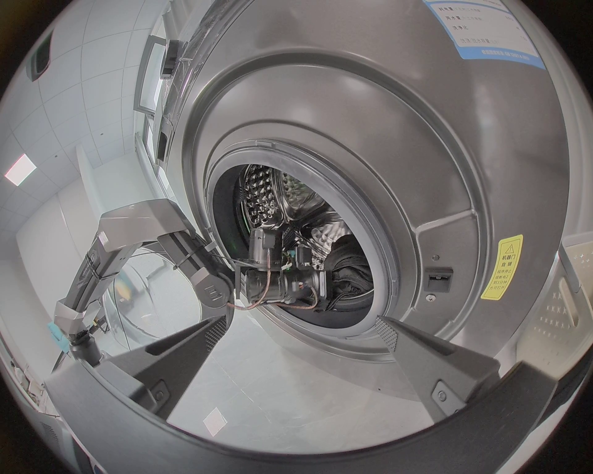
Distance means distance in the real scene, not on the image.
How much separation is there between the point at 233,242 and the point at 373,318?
291 millimetres

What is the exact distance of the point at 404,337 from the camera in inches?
2.51

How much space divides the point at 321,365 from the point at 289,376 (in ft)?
0.49

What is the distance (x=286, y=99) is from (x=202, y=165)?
0.18 m

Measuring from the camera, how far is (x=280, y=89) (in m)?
0.09

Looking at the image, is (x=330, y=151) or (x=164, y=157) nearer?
(x=330, y=151)

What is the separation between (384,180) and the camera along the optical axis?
91 millimetres

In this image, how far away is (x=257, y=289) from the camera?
232mm

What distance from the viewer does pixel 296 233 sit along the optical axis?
0.60m

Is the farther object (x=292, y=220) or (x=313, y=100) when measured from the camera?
(x=292, y=220)

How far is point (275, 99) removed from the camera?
97mm

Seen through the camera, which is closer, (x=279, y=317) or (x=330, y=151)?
(x=330, y=151)

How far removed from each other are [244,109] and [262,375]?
0.74m

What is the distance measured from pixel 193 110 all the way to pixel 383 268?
0.875ft

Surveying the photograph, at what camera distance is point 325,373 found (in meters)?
0.42

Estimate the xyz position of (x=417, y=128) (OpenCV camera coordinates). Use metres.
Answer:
(0.063, -0.057, 0.061)

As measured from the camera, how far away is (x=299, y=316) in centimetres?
30.0

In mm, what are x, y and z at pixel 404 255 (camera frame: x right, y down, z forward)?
(82, 14, 107)

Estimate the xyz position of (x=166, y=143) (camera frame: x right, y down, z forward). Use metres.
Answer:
(-0.259, -0.185, 0.235)

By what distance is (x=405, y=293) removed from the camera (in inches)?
4.76

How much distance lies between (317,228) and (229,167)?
0.42 m

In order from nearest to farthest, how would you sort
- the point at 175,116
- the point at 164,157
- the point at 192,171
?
the point at 175,116
the point at 192,171
the point at 164,157

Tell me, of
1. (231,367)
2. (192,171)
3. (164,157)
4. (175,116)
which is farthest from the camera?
(231,367)
